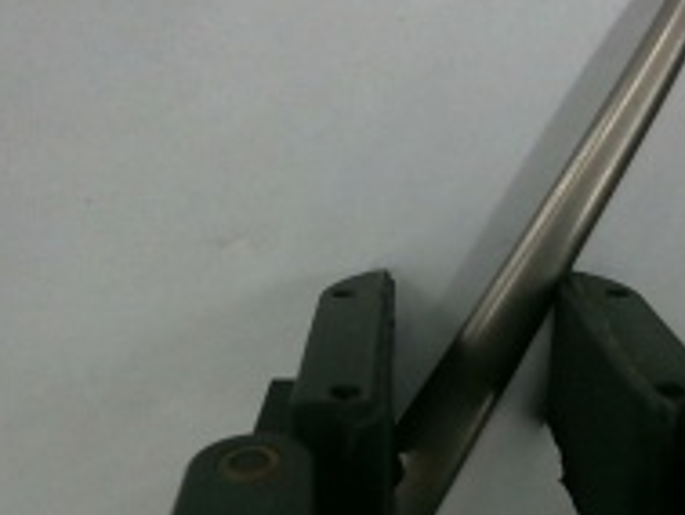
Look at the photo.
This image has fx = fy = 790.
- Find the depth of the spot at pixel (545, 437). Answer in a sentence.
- The estimated depth of the spot at pixel (545, 437) from the camera is 110 millimeters.
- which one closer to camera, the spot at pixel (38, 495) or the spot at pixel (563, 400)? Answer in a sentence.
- Out of the spot at pixel (38, 495) and the spot at pixel (563, 400), closest to the camera is the spot at pixel (563, 400).
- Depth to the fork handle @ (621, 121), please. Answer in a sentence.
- The range from the camera to the fork handle @ (621, 121) is 102 millimeters.
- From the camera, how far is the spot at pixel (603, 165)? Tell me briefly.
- The depth of the spot at pixel (603, 165) is 103 millimeters.
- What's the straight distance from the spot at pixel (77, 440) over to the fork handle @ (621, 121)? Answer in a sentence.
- The distance separating the spot at pixel (77, 440) and the fork handle @ (621, 121) is roughly 87 millimeters.
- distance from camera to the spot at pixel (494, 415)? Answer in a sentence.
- Measured from the camera, the spot at pixel (494, 415) is 106 millimeters away.
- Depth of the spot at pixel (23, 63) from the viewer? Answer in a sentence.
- Relative to the camera, the spot at pixel (23, 63) sits at a depth of 106 millimeters.
